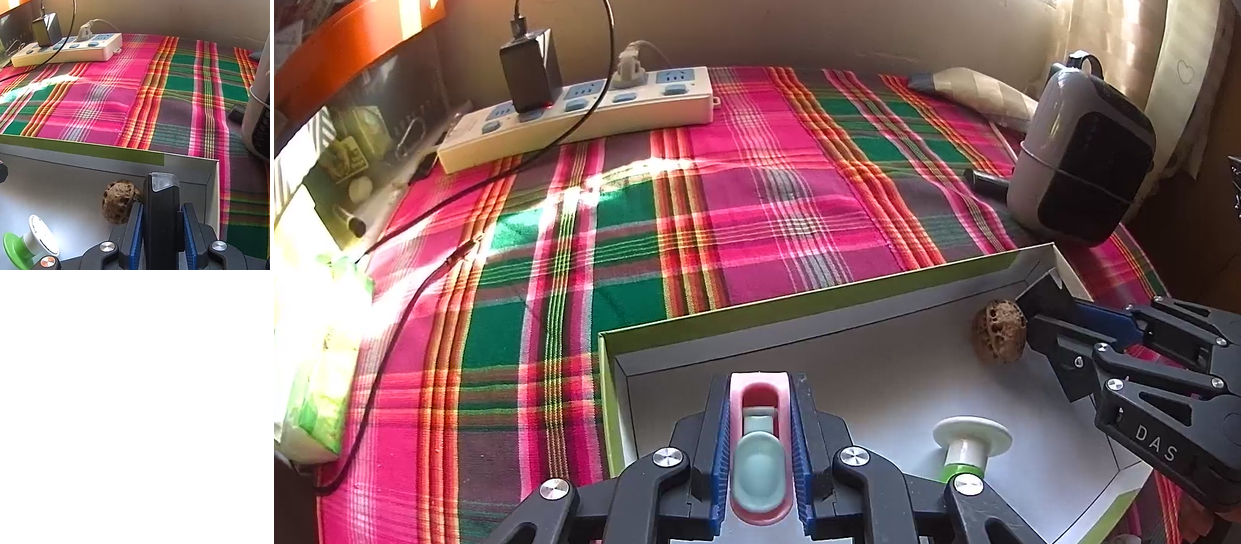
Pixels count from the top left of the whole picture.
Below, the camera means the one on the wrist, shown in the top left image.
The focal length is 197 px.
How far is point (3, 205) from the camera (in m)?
0.140
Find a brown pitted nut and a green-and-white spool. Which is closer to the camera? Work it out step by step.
Brown pitted nut: at (119, 200), depth ≈ 12.3 cm
Green-and-white spool: at (32, 244), depth ≈ 10.2 cm
Comparison: 10.2 < 12.3
Closer: green-and-white spool
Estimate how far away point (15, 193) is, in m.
0.148
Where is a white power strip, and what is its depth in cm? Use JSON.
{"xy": [69, 49], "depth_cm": 27.7}
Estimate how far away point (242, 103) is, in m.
0.226
